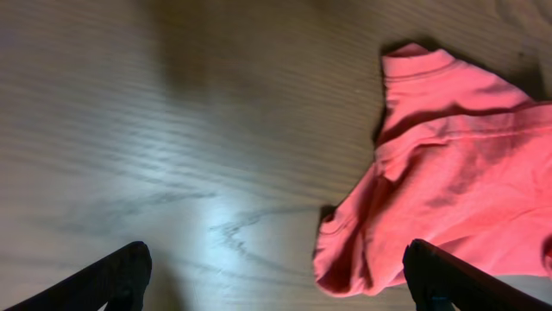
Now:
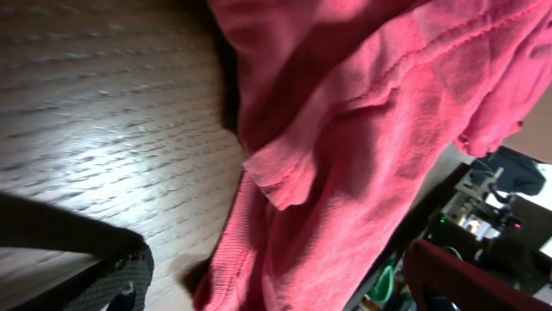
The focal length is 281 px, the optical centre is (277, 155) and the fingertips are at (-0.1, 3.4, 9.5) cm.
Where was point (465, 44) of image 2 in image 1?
[495, 138]
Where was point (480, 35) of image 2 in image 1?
[505, 136]
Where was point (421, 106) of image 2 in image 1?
[466, 159]
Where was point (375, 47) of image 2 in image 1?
[443, 122]
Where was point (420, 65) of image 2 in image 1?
[467, 138]
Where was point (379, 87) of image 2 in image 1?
[442, 136]
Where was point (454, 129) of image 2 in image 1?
[486, 175]
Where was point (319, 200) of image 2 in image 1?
[404, 180]
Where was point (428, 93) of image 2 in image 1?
[470, 154]
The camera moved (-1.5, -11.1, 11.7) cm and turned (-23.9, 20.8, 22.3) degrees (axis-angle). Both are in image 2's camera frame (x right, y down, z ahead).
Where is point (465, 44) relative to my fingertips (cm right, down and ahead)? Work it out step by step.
Same point in image 1: (495, 138)
Lens distortion: small
With the camera's turn undone = (495, 138) rotated by (23.9, -20.8, -22.3) degrees = (342, -38)
Parallax in x = 342 − 465 = -123 px
Pixels from centre = 342 − 277 = 65 px
Depth = (focal length × move right − pixels from centre × move ahead) ÷ parallax = (281 × (-1.5) − 65 × 11.7) ÷ (-123) = (-421.5 − 760.5) ÷ (-123) = -1182 ÷ (-123) = 9.6 cm
Right of the camera = (x − centre x) × depth ÷ focal length = (465 − 277) × 9.6 ÷ 281 = 6.4 cm
Down from the camera = (y − centre y) × depth ÷ focal length = (44 − 155) × 9.6 ÷ 281 = -3.8 cm
Offset = (right, down, depth) − fingertips = (6.4, -3.8, 9.6) − (-0.1, 3.4, 9.5) = (6.5, -7.2, 0.1) cm
Between the fingers? no
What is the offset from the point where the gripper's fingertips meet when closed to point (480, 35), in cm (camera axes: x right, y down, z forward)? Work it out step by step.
Same point in image 1: (505, 136)
Lens distortion: small
With the camera's turn undone = (505, 136) rotated by (23.9, -20.8, -22.3) degrees = (350, -43)
Parallax in x = 350 − 480 = -130 px
Pixels from centre = 350 − 277 = 73 px
Depth = (focal length × move right − pixels from centre × move ahead) ÷ parallax = (281 × (-1.5) − 73 × 11.7) ÷ (-130) = (-421.5 − 854.1) ÷ (-130) = -1275.6 ÷ (-130) = 9.8 cm
Right of the camera = (x − centre x) × depth ÷ focal length = (480 − 277) × 9.8 ÷ 281 = 7.1 cm
Down from the camera = (y − centre y) × depth ÷ focal length = (35 − 155) × 9.8 ÷ 281 = -4.2 cm
Offset = (right, down, depth) − fingertips = (7.1, -4.2, 9.8) − (-0.1, 3.4, 9.5) = (7.2, -7.6, 0.3) cm
Between the fingers? no
